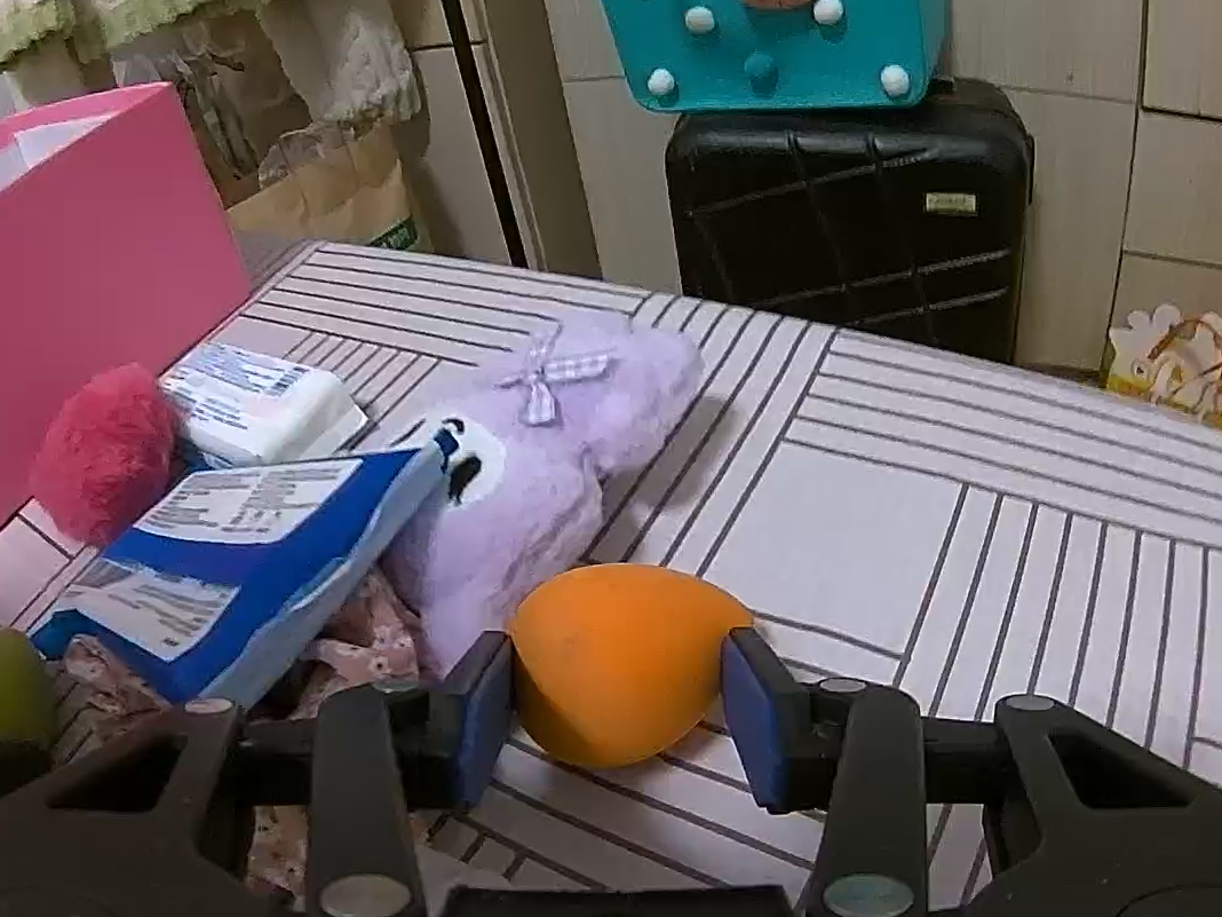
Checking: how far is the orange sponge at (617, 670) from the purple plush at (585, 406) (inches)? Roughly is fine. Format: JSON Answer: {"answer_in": 3}
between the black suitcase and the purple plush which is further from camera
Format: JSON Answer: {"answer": "black suitcase"}
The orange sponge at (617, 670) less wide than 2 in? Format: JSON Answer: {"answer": true}
